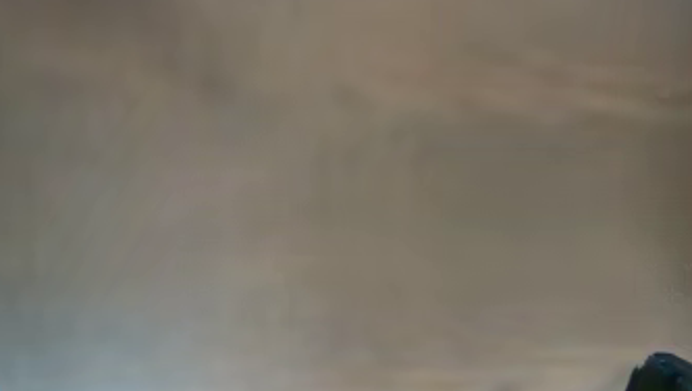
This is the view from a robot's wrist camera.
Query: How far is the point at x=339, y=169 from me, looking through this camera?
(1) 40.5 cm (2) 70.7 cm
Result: (1) 40.5 cm
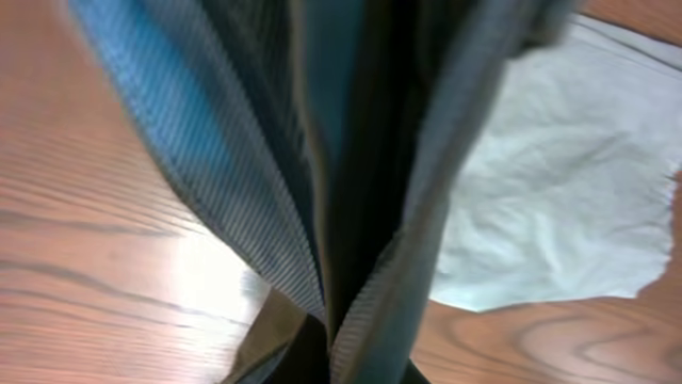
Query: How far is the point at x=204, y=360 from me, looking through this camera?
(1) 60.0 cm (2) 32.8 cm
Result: (2) 32.8 cm
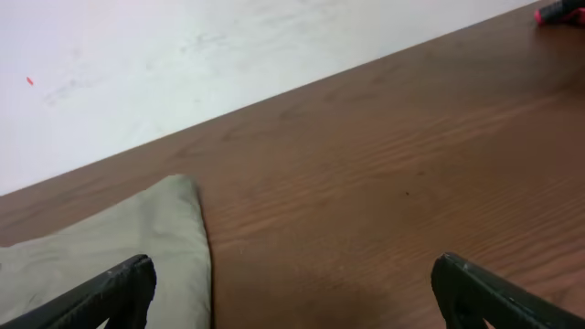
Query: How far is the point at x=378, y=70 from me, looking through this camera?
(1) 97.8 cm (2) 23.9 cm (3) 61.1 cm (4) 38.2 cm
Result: (3) 61.1 cm
